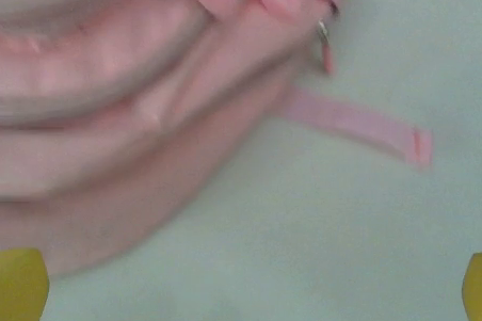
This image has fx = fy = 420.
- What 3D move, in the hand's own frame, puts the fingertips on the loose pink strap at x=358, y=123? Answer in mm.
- Right by 71 mm, down by 57 mm, forward by 187 mm.
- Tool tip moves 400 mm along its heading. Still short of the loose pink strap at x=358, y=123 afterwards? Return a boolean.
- False
